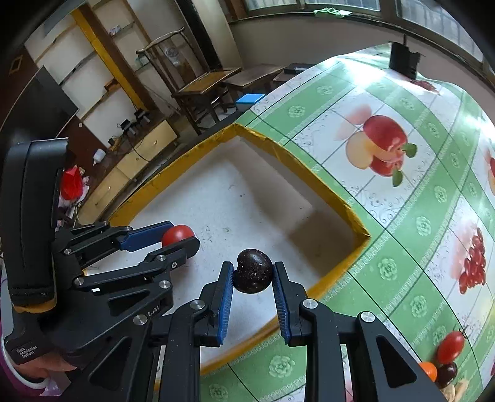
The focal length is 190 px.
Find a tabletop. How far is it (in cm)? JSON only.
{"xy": [402, 216], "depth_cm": 14.9}
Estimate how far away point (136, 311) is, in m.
0.071
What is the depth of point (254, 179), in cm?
20.2
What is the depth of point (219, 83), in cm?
105.5
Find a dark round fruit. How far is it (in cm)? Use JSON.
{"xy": [254, 271], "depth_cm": 11.0}
